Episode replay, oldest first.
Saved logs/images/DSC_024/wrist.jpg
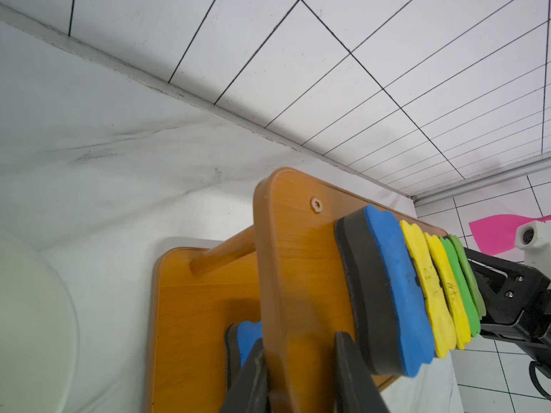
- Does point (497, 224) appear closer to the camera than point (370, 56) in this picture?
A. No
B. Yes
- A
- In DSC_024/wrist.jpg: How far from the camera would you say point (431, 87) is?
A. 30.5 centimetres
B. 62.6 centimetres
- A
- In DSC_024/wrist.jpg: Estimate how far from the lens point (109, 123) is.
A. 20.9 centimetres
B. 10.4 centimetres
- A
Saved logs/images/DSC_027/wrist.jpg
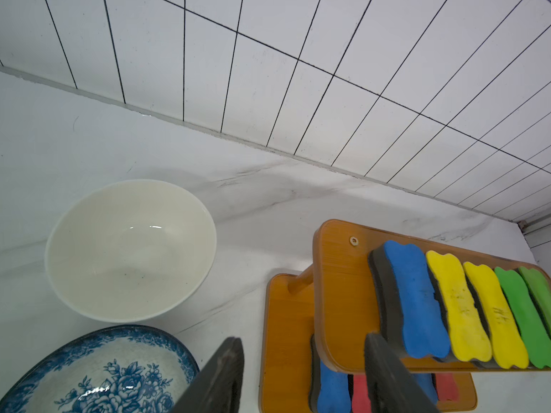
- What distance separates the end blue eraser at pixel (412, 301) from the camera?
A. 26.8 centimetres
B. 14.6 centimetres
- B
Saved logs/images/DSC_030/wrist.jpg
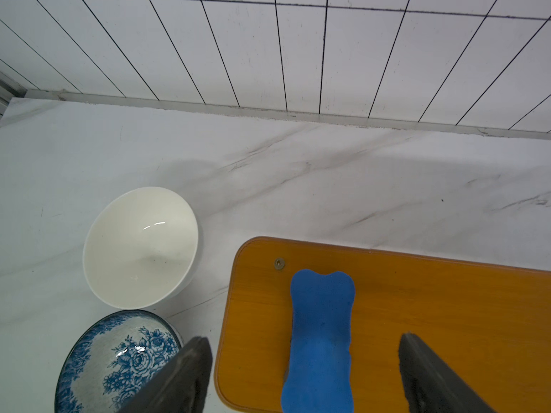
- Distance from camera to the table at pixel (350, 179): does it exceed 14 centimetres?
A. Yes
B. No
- A
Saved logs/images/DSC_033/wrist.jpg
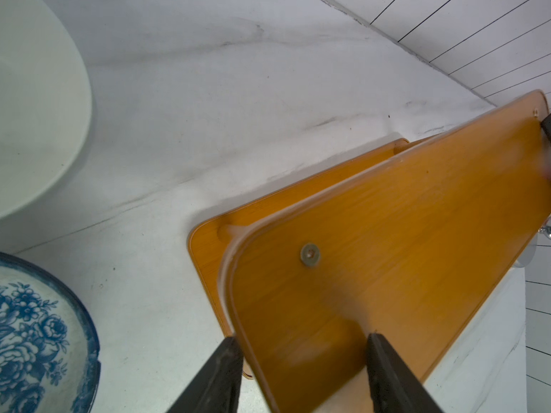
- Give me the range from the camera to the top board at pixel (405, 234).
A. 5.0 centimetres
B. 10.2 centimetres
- B
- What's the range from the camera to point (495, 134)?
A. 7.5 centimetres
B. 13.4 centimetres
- B
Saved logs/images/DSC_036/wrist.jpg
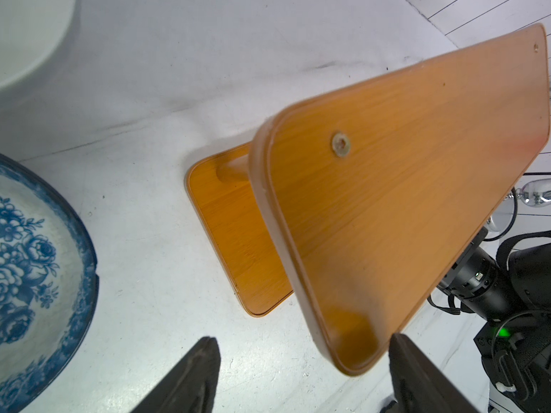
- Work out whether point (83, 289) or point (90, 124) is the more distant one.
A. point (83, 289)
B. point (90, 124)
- B
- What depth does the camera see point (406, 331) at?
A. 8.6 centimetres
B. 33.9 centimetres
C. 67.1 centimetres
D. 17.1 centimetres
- B
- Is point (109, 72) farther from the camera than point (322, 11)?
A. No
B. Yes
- A
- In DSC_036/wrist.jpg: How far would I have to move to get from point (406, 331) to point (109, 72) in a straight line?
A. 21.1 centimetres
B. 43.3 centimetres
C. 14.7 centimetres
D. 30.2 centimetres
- B
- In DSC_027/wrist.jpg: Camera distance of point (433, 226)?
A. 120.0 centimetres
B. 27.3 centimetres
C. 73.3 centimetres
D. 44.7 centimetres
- D
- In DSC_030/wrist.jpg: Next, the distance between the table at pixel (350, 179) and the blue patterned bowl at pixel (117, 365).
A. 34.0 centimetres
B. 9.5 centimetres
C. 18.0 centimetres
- A
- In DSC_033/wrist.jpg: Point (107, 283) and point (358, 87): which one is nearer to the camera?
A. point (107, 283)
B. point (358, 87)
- A
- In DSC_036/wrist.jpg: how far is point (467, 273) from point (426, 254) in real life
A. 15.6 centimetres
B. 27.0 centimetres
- A
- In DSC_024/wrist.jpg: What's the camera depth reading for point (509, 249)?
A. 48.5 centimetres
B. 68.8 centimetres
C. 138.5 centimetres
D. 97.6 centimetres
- A
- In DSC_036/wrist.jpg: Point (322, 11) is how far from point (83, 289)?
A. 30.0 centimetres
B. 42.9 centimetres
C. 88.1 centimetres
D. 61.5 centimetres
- A
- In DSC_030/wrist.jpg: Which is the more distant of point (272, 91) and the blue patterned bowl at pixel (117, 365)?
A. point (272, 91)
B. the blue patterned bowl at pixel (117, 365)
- A
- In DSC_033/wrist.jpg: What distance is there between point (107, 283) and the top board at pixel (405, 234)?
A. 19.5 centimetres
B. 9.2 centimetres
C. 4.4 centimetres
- A
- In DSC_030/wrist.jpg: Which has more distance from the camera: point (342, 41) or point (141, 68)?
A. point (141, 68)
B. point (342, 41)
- A
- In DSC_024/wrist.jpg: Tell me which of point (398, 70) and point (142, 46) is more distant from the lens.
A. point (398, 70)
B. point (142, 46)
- A
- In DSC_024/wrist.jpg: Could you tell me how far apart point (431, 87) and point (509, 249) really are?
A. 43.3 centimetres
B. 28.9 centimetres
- A
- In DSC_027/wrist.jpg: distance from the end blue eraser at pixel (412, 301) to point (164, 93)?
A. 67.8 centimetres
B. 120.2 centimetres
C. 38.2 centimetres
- C
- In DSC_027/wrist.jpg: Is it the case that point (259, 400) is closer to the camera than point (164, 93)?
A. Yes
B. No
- A
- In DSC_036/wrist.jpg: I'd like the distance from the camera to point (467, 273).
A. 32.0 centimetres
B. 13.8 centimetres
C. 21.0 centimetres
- C
